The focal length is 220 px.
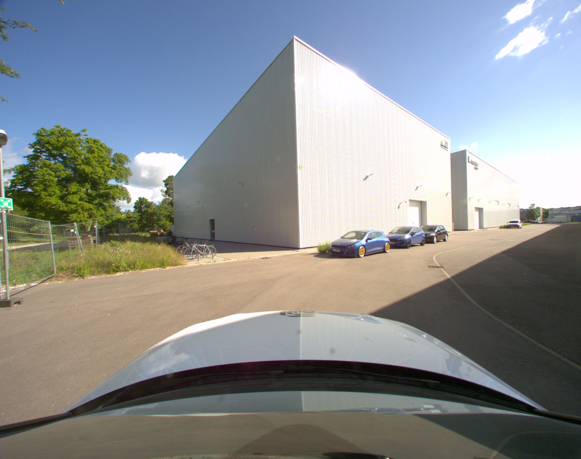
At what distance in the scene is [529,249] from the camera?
1134 cm

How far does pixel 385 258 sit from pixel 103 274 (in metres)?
12.0

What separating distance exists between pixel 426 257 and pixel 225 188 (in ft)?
70.8

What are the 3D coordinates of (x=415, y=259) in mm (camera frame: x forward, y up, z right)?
(10274, -1474, 5704)

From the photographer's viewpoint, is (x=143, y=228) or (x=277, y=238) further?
(x=143, y=228)

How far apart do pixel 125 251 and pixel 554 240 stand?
27104 millimetres

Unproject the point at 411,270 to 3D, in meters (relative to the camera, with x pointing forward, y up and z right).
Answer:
(8.00, -1.52, 4.31)

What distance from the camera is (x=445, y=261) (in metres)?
9.52

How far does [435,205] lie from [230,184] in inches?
1059

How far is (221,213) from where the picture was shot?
2685 cm

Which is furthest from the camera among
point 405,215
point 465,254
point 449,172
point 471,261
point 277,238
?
point 449,172

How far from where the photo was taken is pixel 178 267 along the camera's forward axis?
383 inches

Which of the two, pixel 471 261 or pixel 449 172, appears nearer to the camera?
pixel 471 261

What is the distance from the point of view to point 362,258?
10.7m

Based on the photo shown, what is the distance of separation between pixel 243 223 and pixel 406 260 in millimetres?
15875

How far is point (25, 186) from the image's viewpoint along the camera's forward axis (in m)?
34.0

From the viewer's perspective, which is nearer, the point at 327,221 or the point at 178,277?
the point at 178,277

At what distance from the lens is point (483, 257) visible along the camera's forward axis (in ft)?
31.6

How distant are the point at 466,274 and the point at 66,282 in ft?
43.6

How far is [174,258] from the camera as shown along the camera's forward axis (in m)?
10.2

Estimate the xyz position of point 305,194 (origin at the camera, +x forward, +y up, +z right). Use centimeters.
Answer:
(1529, 234, 79)

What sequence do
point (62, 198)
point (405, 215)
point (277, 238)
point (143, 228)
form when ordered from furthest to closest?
point (143, 228)
point (62, 198)
point (405, 215)
point (277, 238)

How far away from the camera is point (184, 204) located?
43626 millimetres
